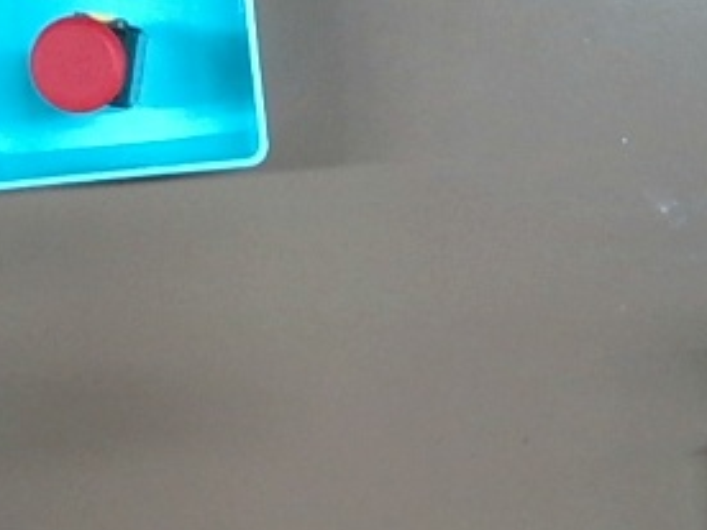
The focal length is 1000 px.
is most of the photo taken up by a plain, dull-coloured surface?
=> yes, a plain grey-brown surface fills most of it.
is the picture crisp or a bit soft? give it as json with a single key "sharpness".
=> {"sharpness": "a bit soft"}
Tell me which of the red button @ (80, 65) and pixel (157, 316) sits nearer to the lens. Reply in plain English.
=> The red button @ (80, 65), by the look of it.
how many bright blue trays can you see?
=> there's one bright blue tray, partly in view.
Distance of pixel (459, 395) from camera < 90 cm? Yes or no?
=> Yes.
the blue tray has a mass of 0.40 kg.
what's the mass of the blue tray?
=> the blue tray's mass is 0.40 kg.
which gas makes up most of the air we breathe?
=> nitrogen
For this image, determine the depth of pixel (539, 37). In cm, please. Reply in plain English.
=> About 47.3 cm from the camera.
